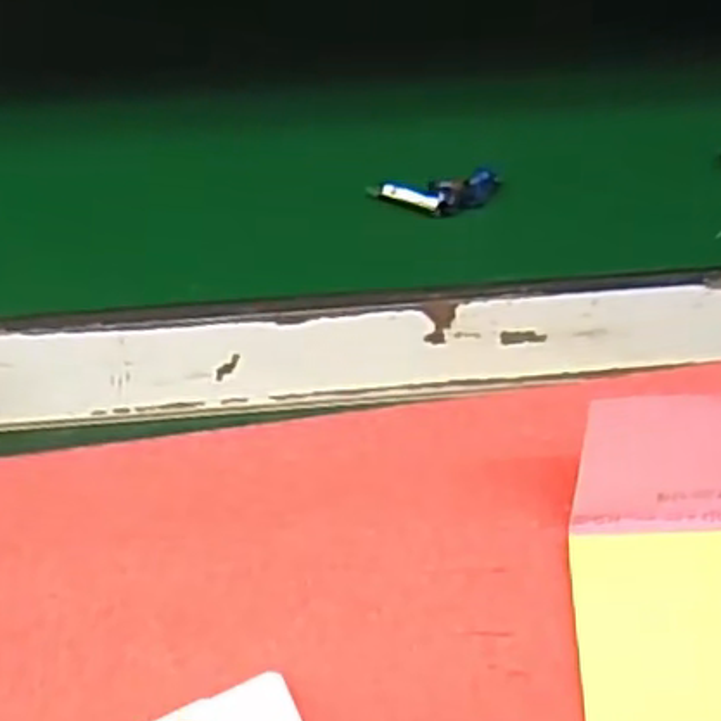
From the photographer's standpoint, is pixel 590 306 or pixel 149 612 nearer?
pixel 149 612

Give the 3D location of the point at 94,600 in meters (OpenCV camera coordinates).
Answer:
(-0.091, 0.083, 0.363)

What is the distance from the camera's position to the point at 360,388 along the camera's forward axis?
1.355 ft

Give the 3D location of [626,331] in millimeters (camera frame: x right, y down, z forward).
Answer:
(107, -12, 426)

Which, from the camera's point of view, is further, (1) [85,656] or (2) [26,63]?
(2) [26,63]

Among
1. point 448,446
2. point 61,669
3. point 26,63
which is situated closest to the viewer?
point 61,669

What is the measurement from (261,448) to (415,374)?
0.070m

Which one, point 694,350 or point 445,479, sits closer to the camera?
point 445,479

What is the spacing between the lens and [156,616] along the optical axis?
0.362 m

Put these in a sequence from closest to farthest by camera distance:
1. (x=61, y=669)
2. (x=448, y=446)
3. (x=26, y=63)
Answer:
(x=61, y=669)
(x=448, y=446)
(x=26, y=63)

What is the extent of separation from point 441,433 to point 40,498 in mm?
146

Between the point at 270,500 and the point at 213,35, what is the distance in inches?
29.65

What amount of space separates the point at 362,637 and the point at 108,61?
31.63 inches

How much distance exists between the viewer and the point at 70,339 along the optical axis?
1.361ft

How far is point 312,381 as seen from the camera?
0.413 meters

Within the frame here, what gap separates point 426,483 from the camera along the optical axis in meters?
0.385

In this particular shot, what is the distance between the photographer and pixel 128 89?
1.043 m

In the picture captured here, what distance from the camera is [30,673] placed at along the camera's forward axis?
0.352 m

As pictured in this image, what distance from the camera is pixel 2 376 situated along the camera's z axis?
40.9 cm

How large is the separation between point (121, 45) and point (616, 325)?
2.401 ft

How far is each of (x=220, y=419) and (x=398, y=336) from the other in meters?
0.078

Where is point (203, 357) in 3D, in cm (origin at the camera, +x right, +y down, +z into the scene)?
(-6.1, -0.1, 41.5)

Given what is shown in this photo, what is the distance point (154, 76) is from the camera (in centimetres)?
103.8
